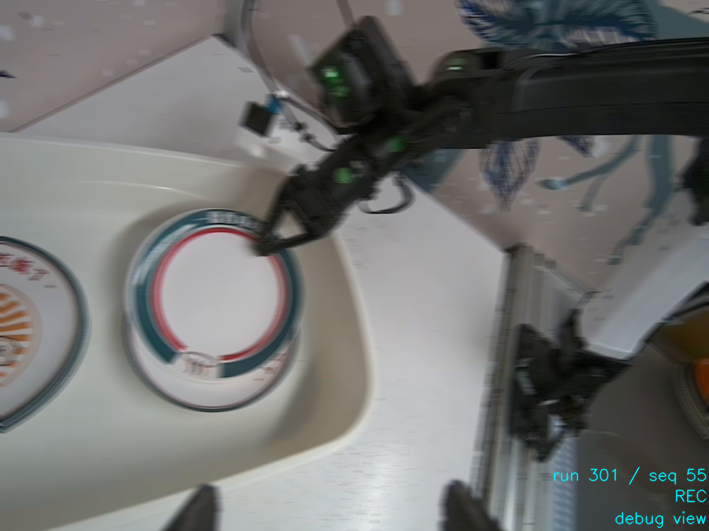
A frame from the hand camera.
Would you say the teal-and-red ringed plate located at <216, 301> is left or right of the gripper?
Left
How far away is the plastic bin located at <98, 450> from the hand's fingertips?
32.3 centimeters
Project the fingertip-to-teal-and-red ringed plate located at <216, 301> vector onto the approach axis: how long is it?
30.5 centimeters
